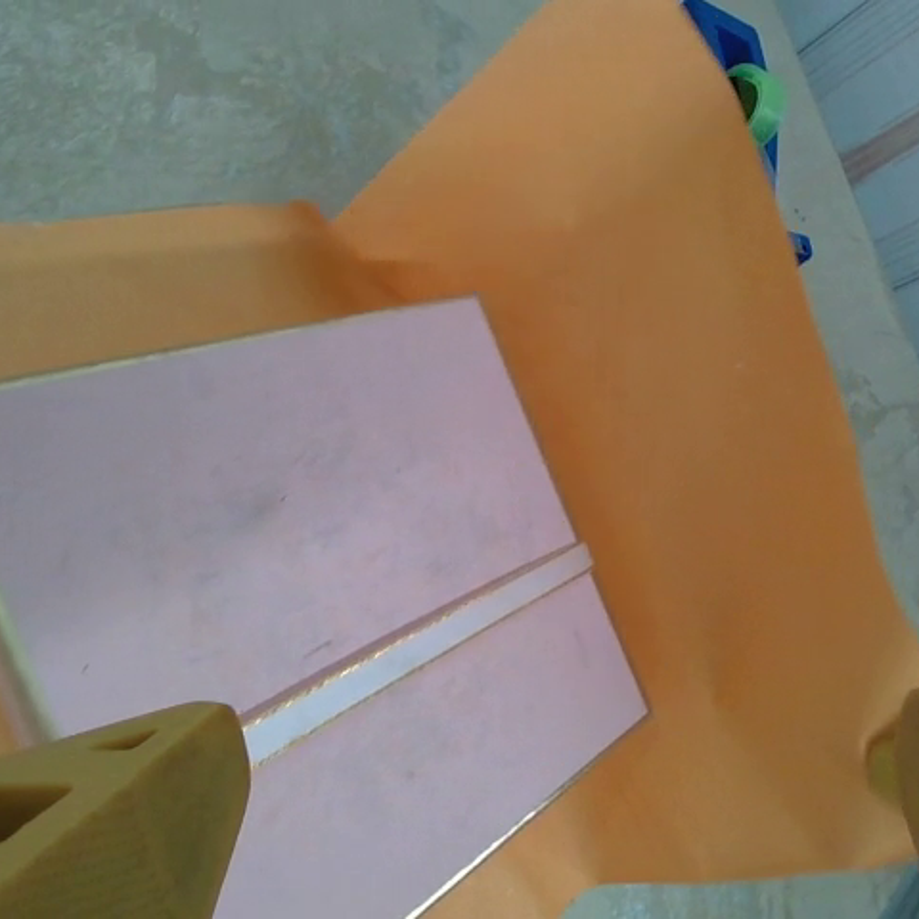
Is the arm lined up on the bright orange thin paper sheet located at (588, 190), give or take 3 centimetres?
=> No.
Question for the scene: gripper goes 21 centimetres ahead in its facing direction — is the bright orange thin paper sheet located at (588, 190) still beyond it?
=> No.
